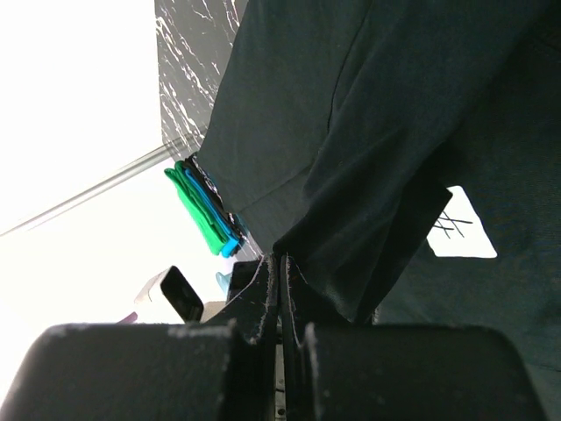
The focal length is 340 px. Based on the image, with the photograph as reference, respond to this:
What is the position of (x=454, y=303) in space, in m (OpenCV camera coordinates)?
(0.128, 0.067, 0.255)

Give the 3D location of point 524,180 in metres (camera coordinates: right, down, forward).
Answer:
(0.113, -0.016, 0.159)

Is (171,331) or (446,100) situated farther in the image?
(446,100)

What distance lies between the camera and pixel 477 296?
229 mm

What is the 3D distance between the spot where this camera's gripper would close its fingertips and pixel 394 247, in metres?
0.079

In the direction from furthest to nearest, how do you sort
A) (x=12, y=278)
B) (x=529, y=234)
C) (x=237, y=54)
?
(x=12, y=278)
(x=237, y=54)
(x=529, y=234)

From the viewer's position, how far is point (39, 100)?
1.570ft

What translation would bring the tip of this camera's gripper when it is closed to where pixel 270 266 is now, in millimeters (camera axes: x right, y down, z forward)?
(-3, 0, -24)

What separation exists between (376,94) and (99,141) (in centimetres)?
70.2

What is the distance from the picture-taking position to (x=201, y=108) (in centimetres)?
50.6

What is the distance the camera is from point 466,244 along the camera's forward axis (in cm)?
21.2

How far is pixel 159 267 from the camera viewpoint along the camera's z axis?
94.2 centimetres

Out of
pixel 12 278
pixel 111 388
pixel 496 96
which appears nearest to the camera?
pixel 111 388

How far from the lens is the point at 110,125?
0.679 meters

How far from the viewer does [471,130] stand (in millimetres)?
168

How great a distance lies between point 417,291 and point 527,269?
0.111 meters

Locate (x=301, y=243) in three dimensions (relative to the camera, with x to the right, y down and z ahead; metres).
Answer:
(0.008, 0.013, 0.153)

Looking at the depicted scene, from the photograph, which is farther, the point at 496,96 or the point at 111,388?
the point at 496,96

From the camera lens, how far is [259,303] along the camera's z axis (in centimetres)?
9.0

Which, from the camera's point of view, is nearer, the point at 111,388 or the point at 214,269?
the point at 111,388

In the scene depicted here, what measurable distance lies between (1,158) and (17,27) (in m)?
0.289

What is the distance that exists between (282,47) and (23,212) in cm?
85.3

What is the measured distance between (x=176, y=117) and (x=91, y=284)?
1.702ft

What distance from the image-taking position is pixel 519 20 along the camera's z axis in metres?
0.124

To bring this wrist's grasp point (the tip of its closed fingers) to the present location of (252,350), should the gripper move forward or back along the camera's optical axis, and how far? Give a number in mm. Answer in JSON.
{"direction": "back", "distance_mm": 105}

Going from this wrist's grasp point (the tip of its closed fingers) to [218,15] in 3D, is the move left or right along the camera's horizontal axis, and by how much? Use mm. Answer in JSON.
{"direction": "left", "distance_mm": 59}

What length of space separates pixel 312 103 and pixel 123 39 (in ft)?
1.162
